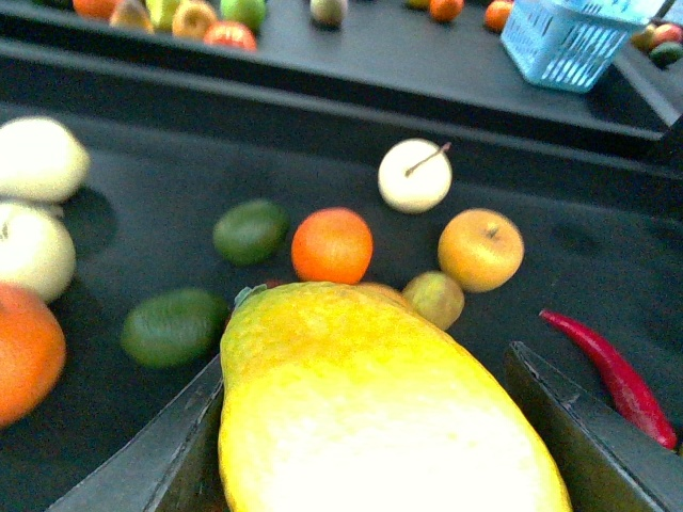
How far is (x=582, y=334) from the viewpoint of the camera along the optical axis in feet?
1.399

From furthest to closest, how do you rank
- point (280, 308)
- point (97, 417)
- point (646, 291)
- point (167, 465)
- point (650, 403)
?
point (646, 291), point (650, 403), point (97, 417), point (280, 308), point (167, 465)

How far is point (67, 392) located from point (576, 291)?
502 millimetres

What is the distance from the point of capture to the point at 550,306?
45.7cm

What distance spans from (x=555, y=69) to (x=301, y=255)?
2.465 feet

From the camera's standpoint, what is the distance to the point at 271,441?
0.061m

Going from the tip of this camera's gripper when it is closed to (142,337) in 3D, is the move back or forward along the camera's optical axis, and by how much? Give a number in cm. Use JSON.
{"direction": "forward", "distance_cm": 20.4}

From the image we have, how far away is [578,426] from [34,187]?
0.466 metres

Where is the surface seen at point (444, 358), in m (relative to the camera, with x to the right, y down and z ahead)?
(0.017, 0.016, 0.069)

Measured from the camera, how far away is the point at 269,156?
530 millimetres

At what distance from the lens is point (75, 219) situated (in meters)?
0.407

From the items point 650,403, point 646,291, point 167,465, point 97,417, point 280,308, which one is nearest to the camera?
point 167,465

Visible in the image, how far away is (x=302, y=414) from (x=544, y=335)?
16.84 inches

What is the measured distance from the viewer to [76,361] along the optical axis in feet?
1.047

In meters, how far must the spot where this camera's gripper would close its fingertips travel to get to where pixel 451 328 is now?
0.328

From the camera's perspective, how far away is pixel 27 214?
31.9cm

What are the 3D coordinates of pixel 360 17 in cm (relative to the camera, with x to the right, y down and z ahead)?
(4.1, -52.9, 91.4)

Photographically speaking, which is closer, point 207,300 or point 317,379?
point 317,379

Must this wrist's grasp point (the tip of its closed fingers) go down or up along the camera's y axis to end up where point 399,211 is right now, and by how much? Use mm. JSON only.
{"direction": "up", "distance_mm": 82}

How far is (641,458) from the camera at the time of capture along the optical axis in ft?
0.206

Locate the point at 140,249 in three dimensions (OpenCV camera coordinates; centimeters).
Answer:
(-19.0, -1.2, 39.9)

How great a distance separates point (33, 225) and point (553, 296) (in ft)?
1.622

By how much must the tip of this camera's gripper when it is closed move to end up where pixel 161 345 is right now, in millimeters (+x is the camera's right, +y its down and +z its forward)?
(-138, 38, 206)

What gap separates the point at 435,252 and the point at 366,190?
0.116m

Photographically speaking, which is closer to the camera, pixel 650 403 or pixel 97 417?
pixel 97 417

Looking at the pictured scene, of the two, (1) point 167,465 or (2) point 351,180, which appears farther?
(2) point 351,180

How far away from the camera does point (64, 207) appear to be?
1.360 feet
